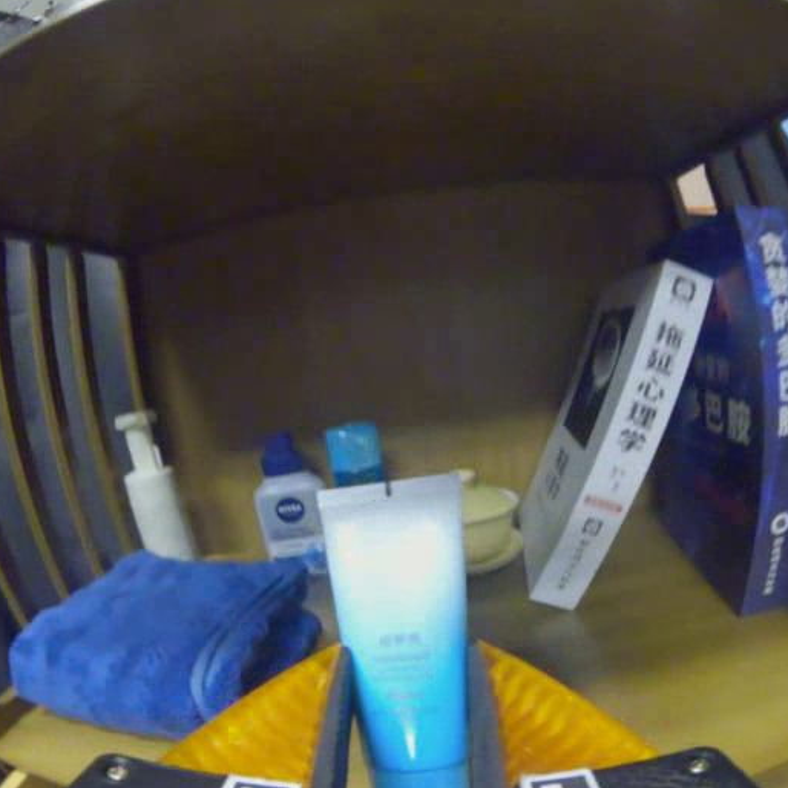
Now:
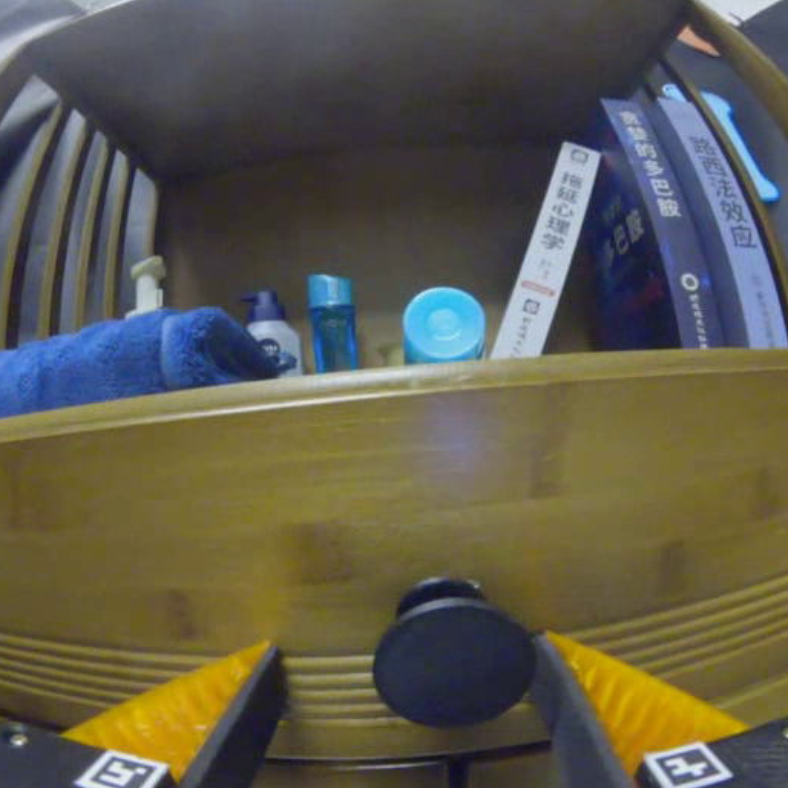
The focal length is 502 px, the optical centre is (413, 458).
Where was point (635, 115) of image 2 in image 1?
[780, 243]
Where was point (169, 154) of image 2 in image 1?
[130, 229]
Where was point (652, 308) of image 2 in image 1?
[728, 519]
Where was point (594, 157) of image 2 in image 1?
[703, 289]
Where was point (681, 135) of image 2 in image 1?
out of view
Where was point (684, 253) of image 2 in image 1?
out of view
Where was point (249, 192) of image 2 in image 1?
[236, 265]
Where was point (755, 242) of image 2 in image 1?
out of view
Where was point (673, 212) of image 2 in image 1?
out of view
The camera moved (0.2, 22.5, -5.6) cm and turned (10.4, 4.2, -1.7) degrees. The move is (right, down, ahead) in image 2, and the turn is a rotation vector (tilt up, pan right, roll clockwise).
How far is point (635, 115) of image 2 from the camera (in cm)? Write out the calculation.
Match in image 1: (780, 243)
Lens distortion: too large to triangulate
Estimated depth ≈ 27.6 cm
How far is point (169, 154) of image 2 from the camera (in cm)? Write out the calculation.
Match in image 1: (130, 229)
Lens distortion: too large to triangulate
Estimated depth ≈ 41.5 cm
